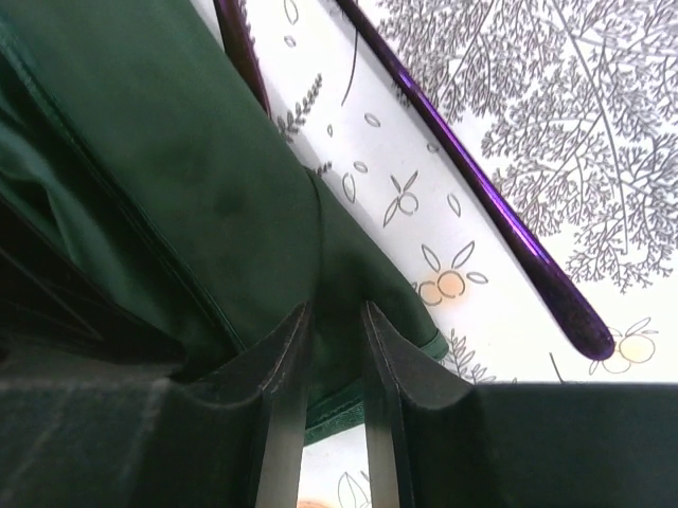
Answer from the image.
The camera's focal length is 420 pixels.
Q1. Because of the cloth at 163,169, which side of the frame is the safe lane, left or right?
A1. Right.

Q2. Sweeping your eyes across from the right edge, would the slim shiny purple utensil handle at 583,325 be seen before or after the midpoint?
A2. Before.

